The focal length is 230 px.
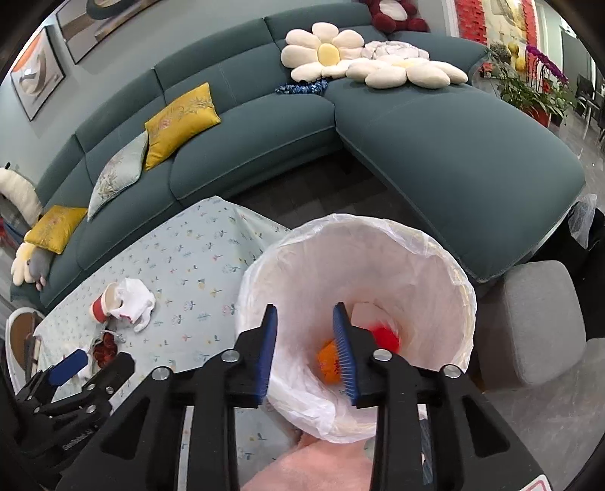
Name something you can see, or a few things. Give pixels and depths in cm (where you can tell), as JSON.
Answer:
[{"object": "blurred red box", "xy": [386, 335], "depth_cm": 39.7}, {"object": "orange wrapper", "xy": [326, 360], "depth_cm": 38.3}, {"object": "white-lined trash bin", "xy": [435, 264], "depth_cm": 24.6}, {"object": "grey ottoman", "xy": [536, 321]}]

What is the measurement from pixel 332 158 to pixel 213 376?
122.2 cm

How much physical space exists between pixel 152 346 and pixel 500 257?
621mm

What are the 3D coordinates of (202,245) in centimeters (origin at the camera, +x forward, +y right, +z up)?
(38.1, -17.6, 1.5)

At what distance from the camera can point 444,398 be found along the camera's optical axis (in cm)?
5.5

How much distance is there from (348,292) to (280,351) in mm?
178

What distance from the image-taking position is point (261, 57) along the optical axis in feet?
3.088

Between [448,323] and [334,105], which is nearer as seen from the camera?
[448,323]

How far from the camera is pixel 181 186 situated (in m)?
0.767

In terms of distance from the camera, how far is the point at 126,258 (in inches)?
17.58

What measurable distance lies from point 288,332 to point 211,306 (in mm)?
116

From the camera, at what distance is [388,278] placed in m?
0.344

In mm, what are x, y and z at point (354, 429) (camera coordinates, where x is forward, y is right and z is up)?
(155, 43, -149)

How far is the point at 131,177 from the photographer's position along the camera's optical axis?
31.44 inches

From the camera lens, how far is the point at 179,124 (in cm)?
80.8

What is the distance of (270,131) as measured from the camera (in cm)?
75.5

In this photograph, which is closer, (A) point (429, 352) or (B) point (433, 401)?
(B) point (433, 401)

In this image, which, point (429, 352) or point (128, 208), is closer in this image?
point (429, 352)
